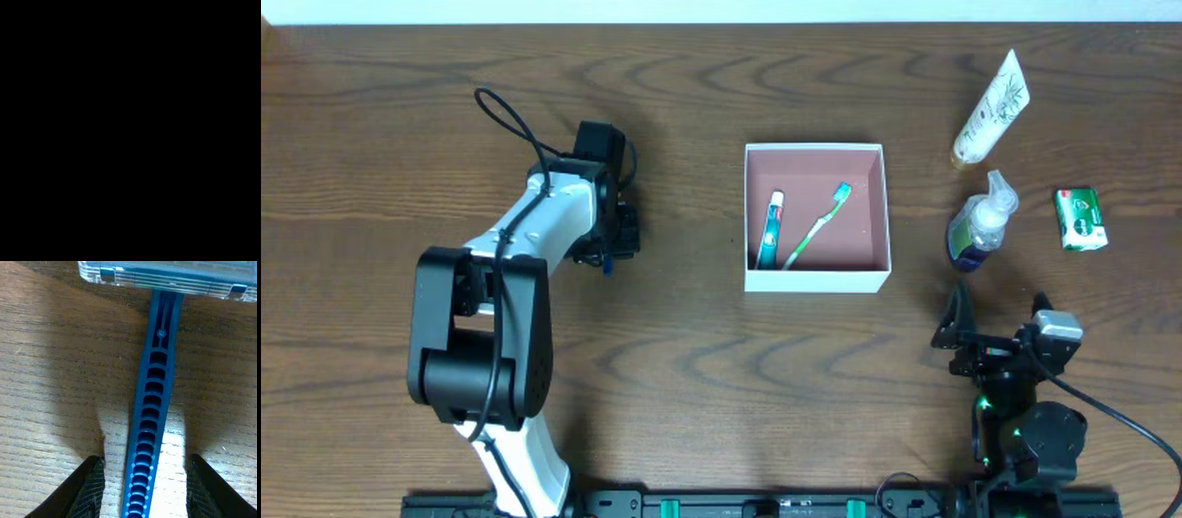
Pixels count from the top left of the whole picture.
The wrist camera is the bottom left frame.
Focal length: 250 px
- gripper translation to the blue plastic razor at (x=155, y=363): right: 0.2 in, then up: 1.7 in, then forward: 0.0 in
